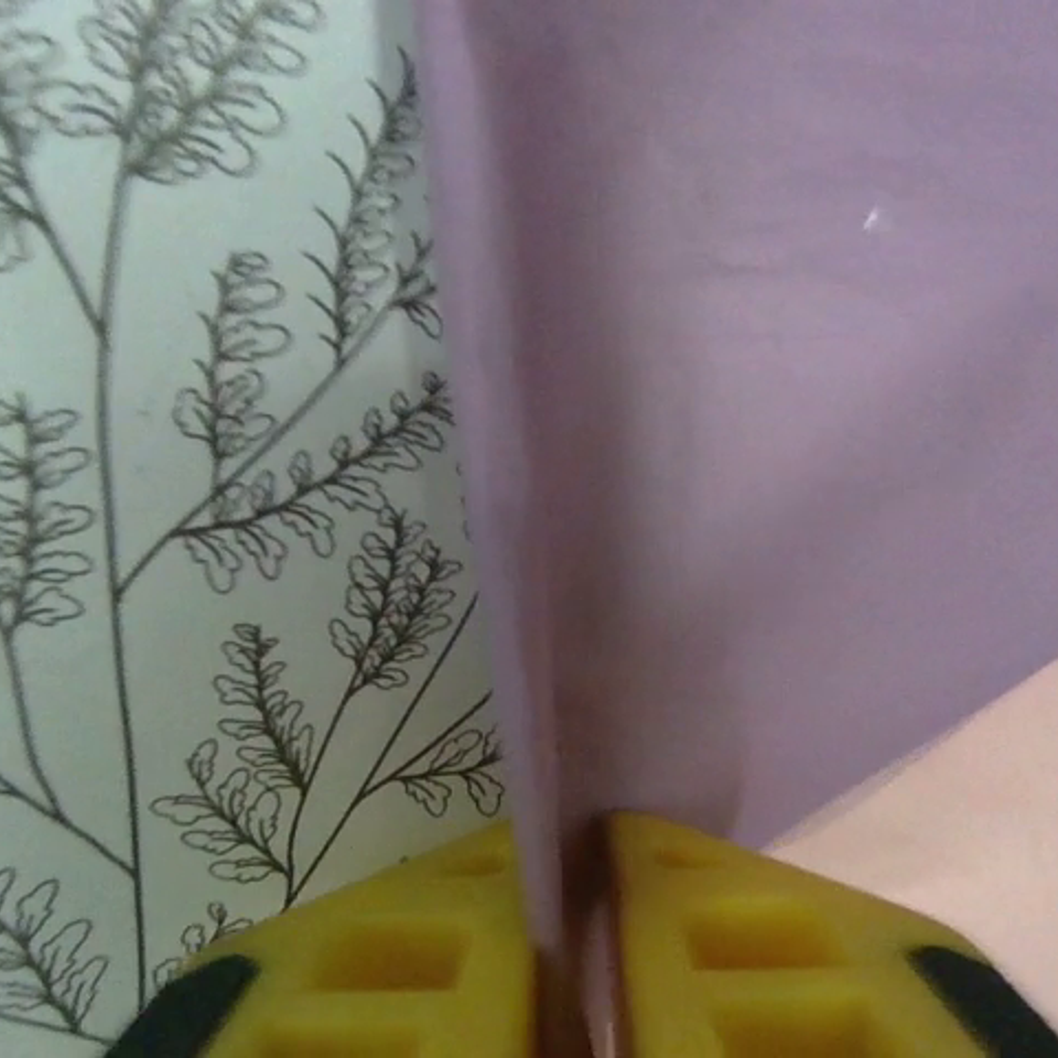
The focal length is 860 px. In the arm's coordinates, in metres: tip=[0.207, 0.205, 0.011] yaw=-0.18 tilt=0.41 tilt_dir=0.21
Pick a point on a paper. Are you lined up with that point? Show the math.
Paper: pixel (847, 400)
Where the gripper would land: (574, 848)
Offset right in the picture ≈ 0.029 m
Offset up in the picture ≈ 0.048 m
Picture right, in the arm's axes = (cos(yaw), sin(yaw)) = (cos(-0.18), sin(-0.18)) = (0.984, -0.179)
Picture up, in the arm's axes = (-sin(yaw), cos(yaw)) = (0.179, 0.984)
Move = offset right * picture right + offset up * picture up = 0.029 * (0.984, -0.179) + 0.048 * (0.179, 0.984) = (0.037, 0.042) m
New position = tip + move = (0.207, 0.205) + (0.037, 0.042) = (0.244, 0.247) m
Length of the move = sqrt(0.037^2 + 0.042^2) = 0.056 m
Lined up (within 0.02 m)? 0.056 >= 0.02, so no
